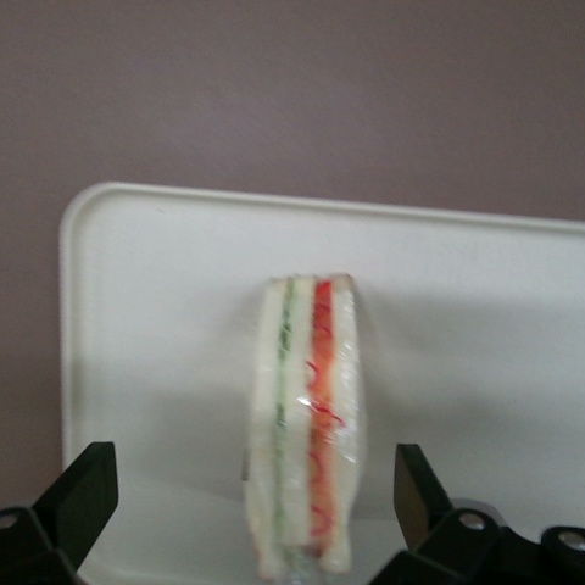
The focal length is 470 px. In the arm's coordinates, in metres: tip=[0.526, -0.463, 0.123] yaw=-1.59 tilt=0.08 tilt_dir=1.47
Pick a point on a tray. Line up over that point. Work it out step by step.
Tray: pixel (144, 366)
Spot straight below the gripper: (271, 411)
Offset right in the image ≈ -0.088 m
Offset up in the image ≈ -0.008 m, ignoring height (the point only appears above the landing spot because of the viewpoint)
Image right, in the arm's axes = (cos(yaw), sin(yaw)) = (cos(-1.59), sin(-1.59)) = (-0.019, -1.000)
Image up, in the arm's axes = (-sin(yaw), cos(yaw)) = (1.000, -0.019)
Move = offset right * image right + offset up * image up = -0.088 * (-0.019, -1.000) + (-0.008) * (1.000, -0.019) = (-0.006, 0.088) m
Goal = tip + move = (0.526, -0.463) + (-0.006, 0.088) = (0.520, -0.375) m
Length of the move = sqrt((-0.006)^2 + 0.088^2) = 0.088 m
Lined up before the move (within 0.02 m)? 0.088 >= 0.02, so no
